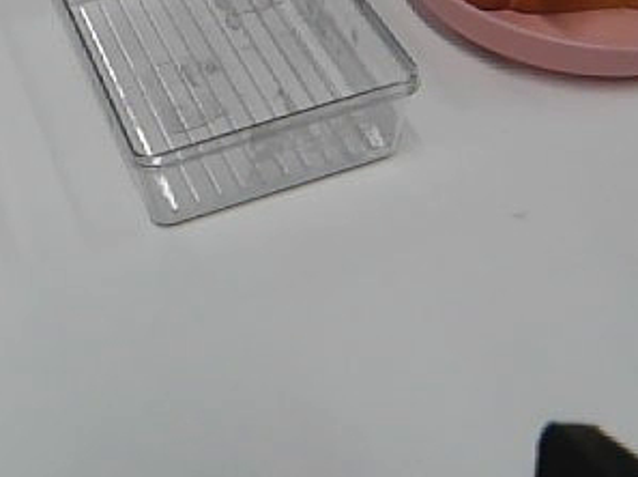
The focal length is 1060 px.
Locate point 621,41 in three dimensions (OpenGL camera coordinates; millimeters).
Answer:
(152, 100, -552)

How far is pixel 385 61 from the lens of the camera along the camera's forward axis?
494mm

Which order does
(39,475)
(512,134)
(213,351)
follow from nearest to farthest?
(39,475)
(213,351)
(512,134)

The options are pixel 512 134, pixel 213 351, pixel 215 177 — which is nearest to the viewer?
pixel 213 351

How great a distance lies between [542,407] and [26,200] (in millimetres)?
243

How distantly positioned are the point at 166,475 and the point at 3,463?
6.2cm

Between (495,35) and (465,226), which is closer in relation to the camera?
(465,226)

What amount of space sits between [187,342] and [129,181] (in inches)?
3.81

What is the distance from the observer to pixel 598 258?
464 mm

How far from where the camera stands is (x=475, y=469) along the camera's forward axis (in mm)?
397

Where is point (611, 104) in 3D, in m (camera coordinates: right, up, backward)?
(0.141, 0.065, -0.528)

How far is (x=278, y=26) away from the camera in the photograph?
0.563 metres

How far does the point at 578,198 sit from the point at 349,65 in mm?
133

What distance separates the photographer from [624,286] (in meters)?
0.455

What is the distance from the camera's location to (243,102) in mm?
526

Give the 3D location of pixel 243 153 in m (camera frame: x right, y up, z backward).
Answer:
(-0.033, 0.037, -0.463)

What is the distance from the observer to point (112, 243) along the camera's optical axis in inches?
18.26

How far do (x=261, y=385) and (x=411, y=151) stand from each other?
0.148 m

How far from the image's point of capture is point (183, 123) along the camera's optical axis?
0.515 m

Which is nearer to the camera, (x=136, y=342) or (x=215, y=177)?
(x=136, y=342)

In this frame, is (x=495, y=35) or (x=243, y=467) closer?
(x=243, y=467)

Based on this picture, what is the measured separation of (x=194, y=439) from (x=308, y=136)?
0.478 feet

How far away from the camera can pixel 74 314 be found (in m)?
0.438
